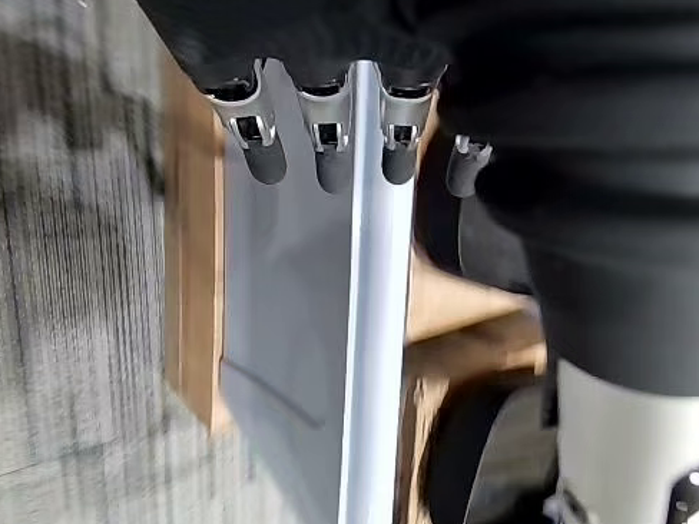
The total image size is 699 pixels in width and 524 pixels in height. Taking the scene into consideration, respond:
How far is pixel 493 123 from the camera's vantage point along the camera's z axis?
6.0 centimetres

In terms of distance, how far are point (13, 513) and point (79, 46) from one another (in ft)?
1.799

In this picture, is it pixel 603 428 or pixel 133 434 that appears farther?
pixel 133 434

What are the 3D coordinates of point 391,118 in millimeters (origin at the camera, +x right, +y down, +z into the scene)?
(14, -46, 146)

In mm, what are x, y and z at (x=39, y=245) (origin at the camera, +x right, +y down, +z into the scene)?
(-348, -18, 514)

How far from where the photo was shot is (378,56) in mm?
86

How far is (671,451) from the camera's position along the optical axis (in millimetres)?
64

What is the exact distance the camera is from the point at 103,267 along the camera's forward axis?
1.808 ft

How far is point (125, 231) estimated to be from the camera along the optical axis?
0.560 m

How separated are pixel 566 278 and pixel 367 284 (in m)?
0.154

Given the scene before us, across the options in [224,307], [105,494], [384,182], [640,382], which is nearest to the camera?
[640,382]

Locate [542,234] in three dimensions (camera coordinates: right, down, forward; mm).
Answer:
(27, -4, 62)

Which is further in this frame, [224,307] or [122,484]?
[122,484]

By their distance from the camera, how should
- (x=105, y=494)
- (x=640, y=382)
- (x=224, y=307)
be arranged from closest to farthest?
(x=640, y=382) < (x=224, y=307) < (x=105, y=494)

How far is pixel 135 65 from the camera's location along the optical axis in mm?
533

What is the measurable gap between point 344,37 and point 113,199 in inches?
21.58

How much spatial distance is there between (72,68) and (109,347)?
12.80 inches

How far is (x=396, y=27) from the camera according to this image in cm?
7.0

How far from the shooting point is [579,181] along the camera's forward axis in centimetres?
5.5

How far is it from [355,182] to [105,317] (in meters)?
0.475

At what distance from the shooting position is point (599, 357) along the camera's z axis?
0.210ft

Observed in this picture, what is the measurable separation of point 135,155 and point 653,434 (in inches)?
23.41

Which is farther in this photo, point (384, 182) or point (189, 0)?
point (384, 182)
